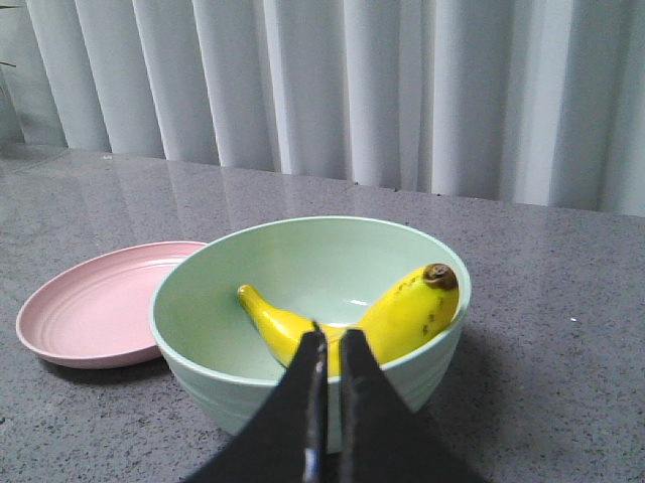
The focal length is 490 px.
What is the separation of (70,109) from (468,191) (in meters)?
0.873

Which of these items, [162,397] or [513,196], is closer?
[162,397]

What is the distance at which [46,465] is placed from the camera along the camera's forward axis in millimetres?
310

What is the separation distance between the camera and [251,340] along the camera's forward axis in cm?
36.2

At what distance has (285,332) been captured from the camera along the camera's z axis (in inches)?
13.14

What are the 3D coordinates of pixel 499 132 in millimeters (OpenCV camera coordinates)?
(225, -129, 645)

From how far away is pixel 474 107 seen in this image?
63.7 cm

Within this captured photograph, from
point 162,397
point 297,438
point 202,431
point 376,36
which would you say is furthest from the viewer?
point 376,36

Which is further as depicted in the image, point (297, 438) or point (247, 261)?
point (247, 261)

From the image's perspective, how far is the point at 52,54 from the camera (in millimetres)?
1023

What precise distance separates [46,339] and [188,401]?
6.23 inches

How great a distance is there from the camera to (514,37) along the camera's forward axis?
59.2cm

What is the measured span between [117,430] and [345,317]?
0.578 feet

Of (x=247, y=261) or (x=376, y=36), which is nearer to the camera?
(x=247, y=261)

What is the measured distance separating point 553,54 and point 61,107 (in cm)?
98.8

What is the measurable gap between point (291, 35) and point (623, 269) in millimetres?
526

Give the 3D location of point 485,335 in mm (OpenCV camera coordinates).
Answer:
(126, 83, 394)

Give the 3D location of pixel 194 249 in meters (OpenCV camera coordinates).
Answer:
(-0.143, 0.019, 0.532)

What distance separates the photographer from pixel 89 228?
26.38 inches

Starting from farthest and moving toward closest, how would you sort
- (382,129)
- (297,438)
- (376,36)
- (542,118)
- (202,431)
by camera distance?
(382,129)
(376,36)
(542,118)
(202,431)
(297,438)

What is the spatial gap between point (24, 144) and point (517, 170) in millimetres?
1130

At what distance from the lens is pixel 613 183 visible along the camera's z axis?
60.2cm

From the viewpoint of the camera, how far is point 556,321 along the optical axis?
1.328ft
